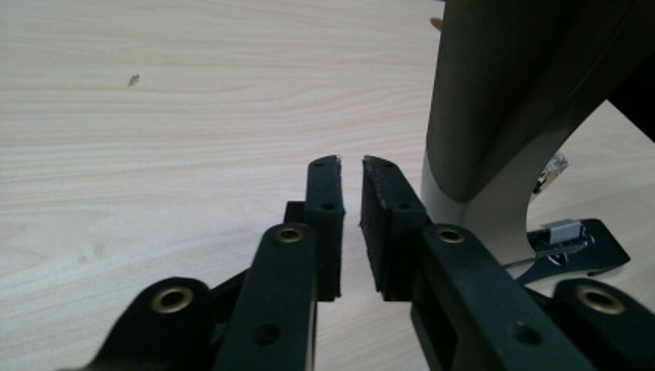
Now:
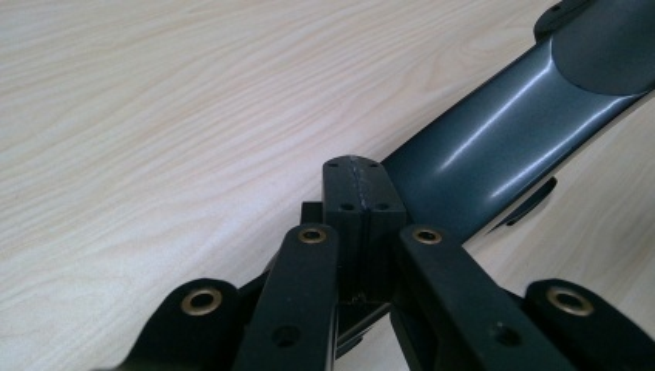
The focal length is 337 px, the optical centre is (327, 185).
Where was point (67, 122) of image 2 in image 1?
[304, 97]
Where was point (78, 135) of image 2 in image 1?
[311, 107]
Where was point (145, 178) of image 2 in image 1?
[351, 150]
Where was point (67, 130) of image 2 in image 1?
[304, 102]
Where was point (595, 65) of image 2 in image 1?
moved
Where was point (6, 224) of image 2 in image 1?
[270, 145]
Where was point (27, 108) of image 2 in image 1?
[281, 80]
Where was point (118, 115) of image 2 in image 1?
[335, 104]
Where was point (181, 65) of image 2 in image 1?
[375, 88]
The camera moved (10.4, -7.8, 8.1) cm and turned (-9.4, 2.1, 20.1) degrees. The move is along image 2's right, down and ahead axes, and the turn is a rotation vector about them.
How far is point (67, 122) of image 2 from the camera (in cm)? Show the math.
In image 1: (304, 97)
Lens distortion: small
Without the rotation = (304, 97) rotated by (9.4, -2.1, -20.1) degrees = (249, 52)
Shift in x = 249 − 67 = 182 px
Pixels from centre = 249 − 327 = -78 px
Depth = (focal length × move right − pixels from centre × move ahead) ÷ shift = (337 × 10.4 − (-78) × 8.1) ÷ 182 = (3504.8 − (-631.8)) ÷ 182 = 4136.6 ÷ 182 = 22.7 cm
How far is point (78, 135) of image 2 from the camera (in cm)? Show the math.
In image 1: (311, 107)
Lens distortion: small
Without the rotation = (311, 107) rotated by (9.4, -2.1, -20.1) degrees = (260, 60)
Shift in x = 260 − 78 = 182 px
Pixels from centre = 260 − 327 = -67 px
Depth = (focal length × move right − pixels from centre × move ahead) ÷ shift = (337 × 10.4 − (-67) × 8.1) ÷ 182 = (3504.8 − (-542.7)) ÷ 182 = 4047.5 ÷ 182 = 22.2 cm
